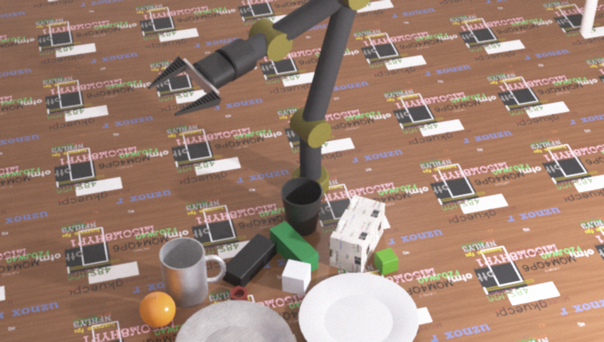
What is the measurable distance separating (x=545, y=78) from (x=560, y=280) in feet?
2.121

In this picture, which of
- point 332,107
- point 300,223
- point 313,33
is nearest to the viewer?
point 300,223

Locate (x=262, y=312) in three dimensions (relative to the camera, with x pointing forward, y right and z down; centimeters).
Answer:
(198.4, -7.3, 26.0)

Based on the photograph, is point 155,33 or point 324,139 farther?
point 155,33

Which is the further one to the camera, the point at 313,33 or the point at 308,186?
the point at 313,33

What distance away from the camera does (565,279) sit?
6.776 ft

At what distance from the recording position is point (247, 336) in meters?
1.961

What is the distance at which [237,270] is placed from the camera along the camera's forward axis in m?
2.042

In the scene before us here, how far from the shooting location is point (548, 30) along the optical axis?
8.820 feet

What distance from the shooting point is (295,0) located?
2.796 meters

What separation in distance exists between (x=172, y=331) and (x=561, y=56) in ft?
3.976

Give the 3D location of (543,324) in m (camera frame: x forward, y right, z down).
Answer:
(1.983, 0.443, 0.282)

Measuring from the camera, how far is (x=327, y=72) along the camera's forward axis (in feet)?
6.787

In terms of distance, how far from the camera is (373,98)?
8.159 feet

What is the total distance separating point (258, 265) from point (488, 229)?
18.65 inches

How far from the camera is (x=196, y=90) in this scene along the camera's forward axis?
2.513 m

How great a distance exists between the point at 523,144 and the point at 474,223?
28.1 centimetres
